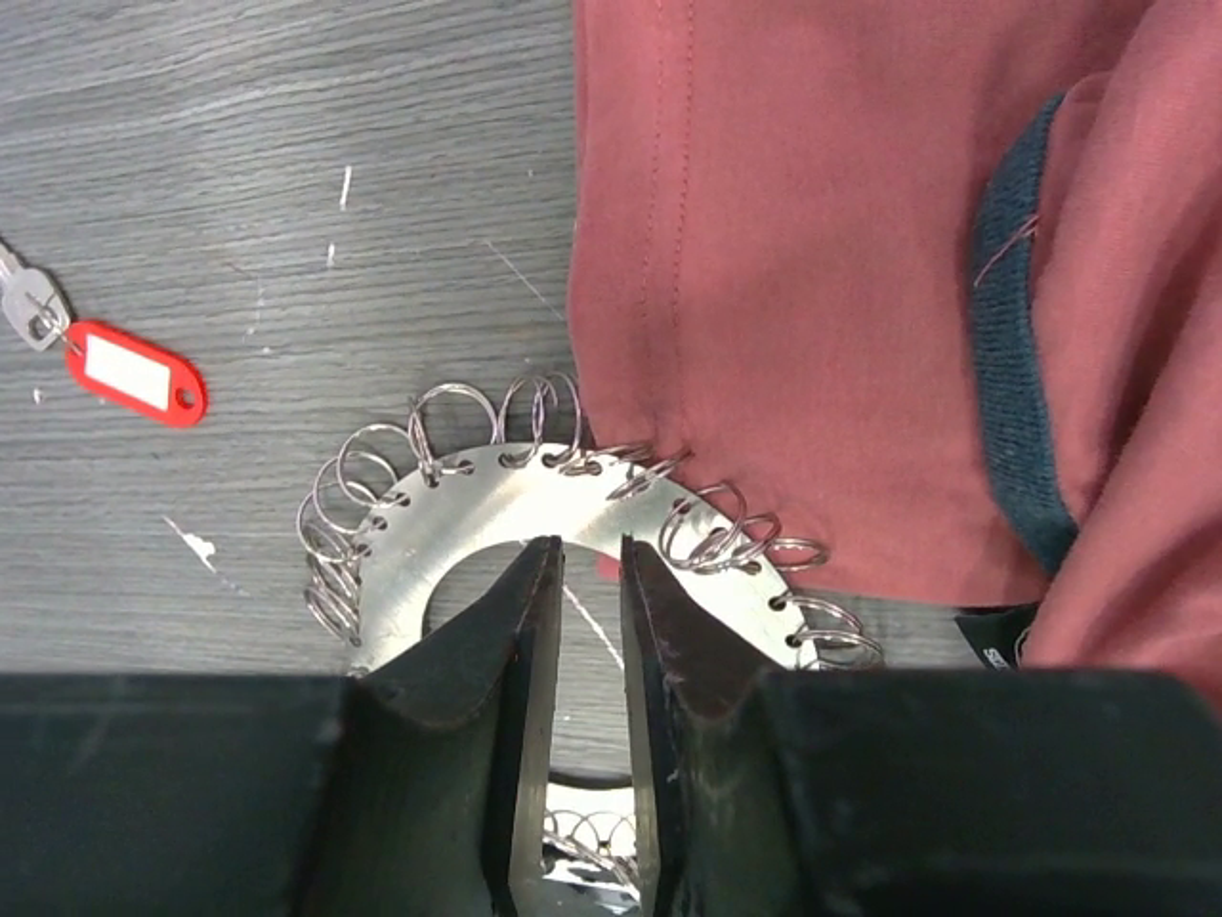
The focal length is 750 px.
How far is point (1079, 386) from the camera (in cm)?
11.9
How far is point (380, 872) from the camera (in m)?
0.046
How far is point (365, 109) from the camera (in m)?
0.175
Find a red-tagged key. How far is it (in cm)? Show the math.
Location: (121, 367)
Endpoints: (69, 346), (206, 404)
Size in pixels = √((206 − 69)² + (404 − 346)²) = 149 px
True size ≈ 4.5 cm
Distance from the camera = focal length × true size / size in pixels = 750 × 4.5 / 149 = 22.7 cm
